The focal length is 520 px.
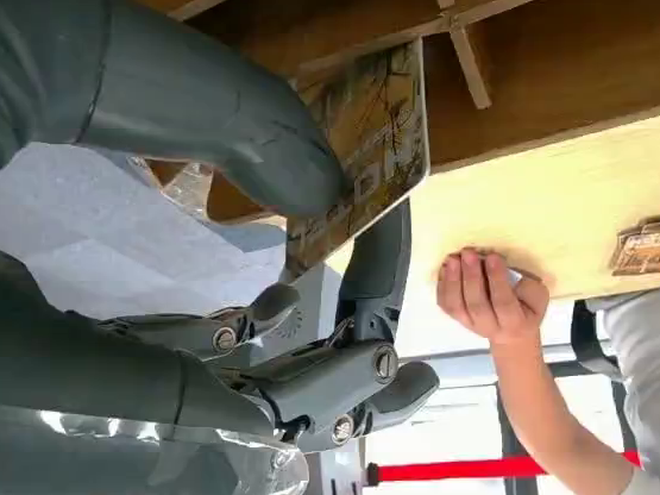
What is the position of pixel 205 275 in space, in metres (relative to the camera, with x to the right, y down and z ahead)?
(-0.620, 0.139, 2.583)

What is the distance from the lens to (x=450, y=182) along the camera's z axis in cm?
38.1

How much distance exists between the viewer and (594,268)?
1.717 feet

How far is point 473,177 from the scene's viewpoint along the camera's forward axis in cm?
37.6

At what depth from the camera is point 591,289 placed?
0.58 meters

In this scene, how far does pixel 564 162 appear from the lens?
35.4 centimetres

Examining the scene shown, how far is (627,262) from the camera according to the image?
0.48m

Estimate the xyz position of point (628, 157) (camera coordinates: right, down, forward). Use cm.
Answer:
(20.6, -6.2, 34.6)

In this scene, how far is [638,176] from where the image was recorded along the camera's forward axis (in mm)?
368

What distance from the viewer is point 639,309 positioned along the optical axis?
0.76 metres

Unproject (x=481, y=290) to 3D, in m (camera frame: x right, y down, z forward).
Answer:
(0.143, 0.041, 0.482)

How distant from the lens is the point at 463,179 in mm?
376

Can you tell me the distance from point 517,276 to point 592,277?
0.10 metres

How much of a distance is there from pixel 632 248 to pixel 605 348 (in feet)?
2.02
